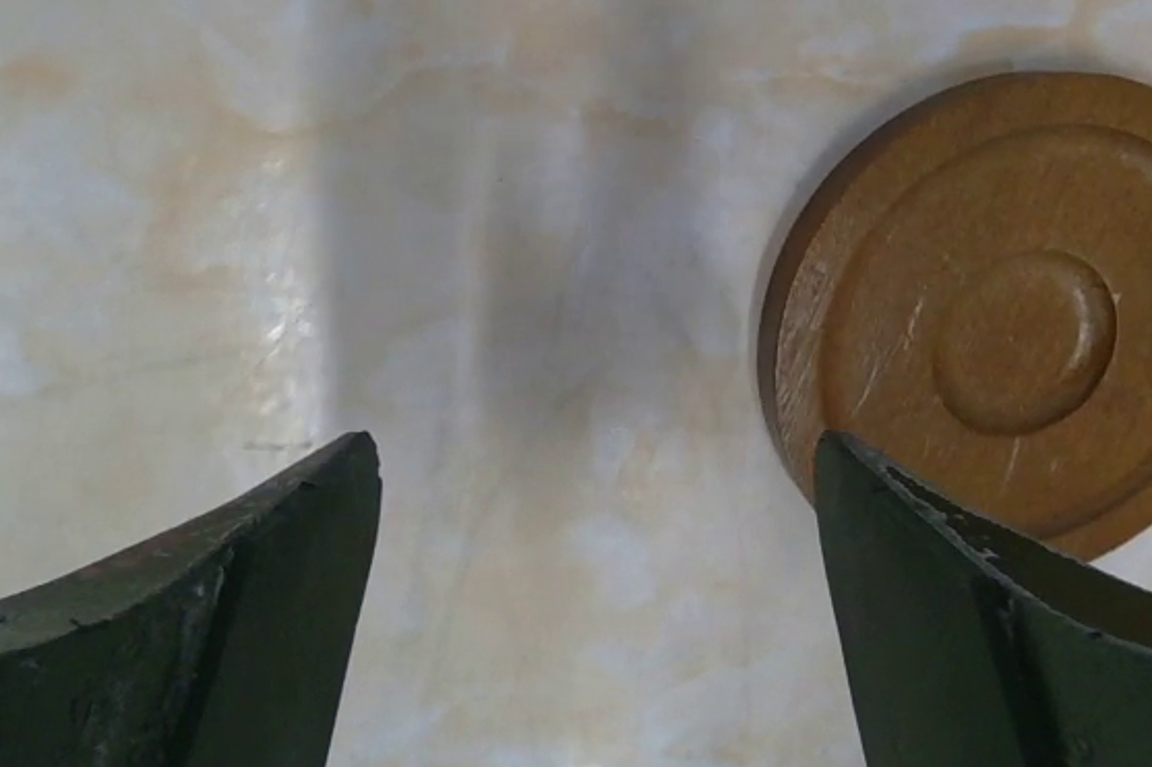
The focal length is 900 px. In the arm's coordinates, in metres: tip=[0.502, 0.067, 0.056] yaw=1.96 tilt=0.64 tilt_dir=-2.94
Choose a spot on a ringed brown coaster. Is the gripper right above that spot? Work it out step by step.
Ringed brown coaster: pixel (1016, 325)
Spot straight below the gripper: (575, 382)
Gap right in the picture ≈ 0.091 m
Gap up in the picture ≈ 0.011 m
Picture right, in the arm's axes = (cos(yaw), sin(yaw)) = (cos(1.96), sin(1.96)) = (-0.379, 0.925)
Picture up, in the arm's axes = (-sin(yaw), cos(yaw)) = (-0.925, -0.379)
Move = gap right · picture right + gap up · picture up = 0.091 · (-0.379, 0.925) + 0.011 · (-0.925, -0.379) = (-0.045, 0.080) m
New position = tip + move = (0.502, 0.067) + (-0.045, 0.080) = (0.457, 0.147) m
Distance to move = √((-0.045)² + 0.080²) = 0.092 m
Lined up (within 0.02 m)? 0.092 ≥ 0.02, so no
